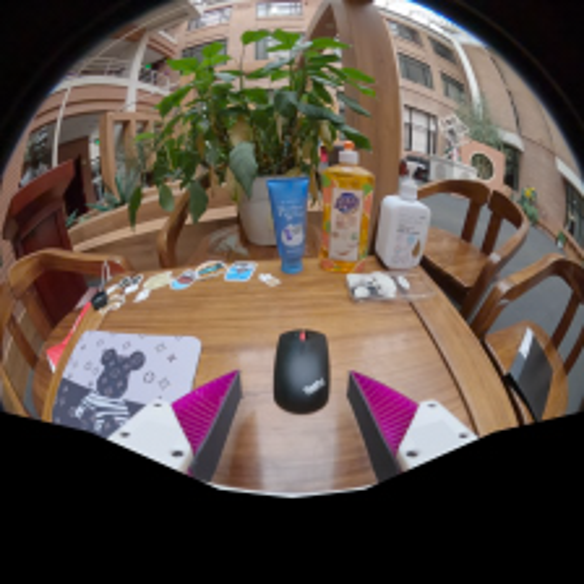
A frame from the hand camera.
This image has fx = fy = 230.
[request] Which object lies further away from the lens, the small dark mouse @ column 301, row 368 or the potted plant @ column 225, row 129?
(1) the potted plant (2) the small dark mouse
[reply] (1)
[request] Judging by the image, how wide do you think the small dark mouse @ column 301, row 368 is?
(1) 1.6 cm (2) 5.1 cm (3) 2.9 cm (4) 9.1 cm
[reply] (2)
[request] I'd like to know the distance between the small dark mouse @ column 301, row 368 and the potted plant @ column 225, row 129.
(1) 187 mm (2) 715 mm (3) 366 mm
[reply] (2)
